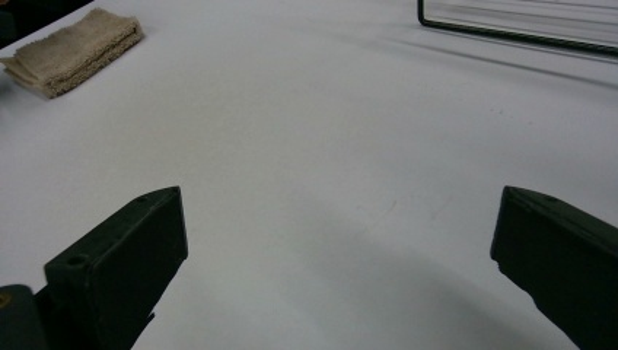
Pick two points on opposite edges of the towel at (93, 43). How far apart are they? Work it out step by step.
True span ≈ 14.1 cm
Edges: (19, 82), (137, 21)
Apparent span = √((137 - 19)² + (82 - 21)²) = 133 px
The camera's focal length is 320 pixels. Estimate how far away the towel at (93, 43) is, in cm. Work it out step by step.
Distance = focal length · true span / apparent span = 320 · 14.1 / 133 = 33.9 cm
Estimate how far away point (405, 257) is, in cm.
13.7
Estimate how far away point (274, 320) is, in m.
0.135
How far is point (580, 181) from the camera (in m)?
0.138
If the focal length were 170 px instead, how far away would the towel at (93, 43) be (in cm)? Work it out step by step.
Distance = focal length · true span / apparent span = 170 · 14.1 / 133 = 18.0 cm
